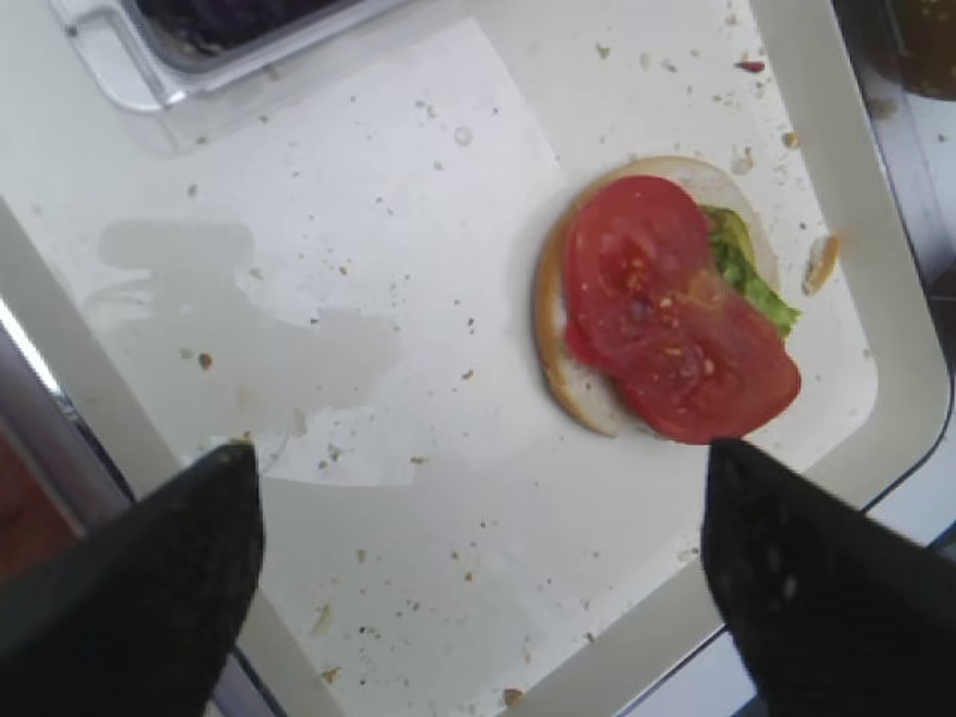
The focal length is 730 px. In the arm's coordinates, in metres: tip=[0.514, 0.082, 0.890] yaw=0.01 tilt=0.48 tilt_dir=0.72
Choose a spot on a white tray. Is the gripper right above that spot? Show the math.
White tray: pixel (475, 127)
Going straight down, the gripper lands at: (351, 397)
Gap right in the picture ~ 0.039 m
Gap up in the picture ~ 0.081 m
Picture right, in the arm's axes = (cos(yaw), sin(yaw)) = (cos(0.01), sin(0.01)) = (1.000, 0.010)
Picture up, in the arm's axes = (-sin(yaw), cos(yaw)) = (-0.010, 1.000)
Move = gap right * picture right + gap up * picture up = 0.039 * (1.000, 0.010) + 0.081 * (-0.010, 1.000) = (0.038, 0.081) m
New position = tip + move = (0.514, 0.082) + (0.038, 0.081) = (0.552, 0.163) m
Length of the move = sqrt(0.038**2 + 0.081**2) = 0.089 m
Lined up (within 0.02 m)? 0.089 >= 0.02, so no
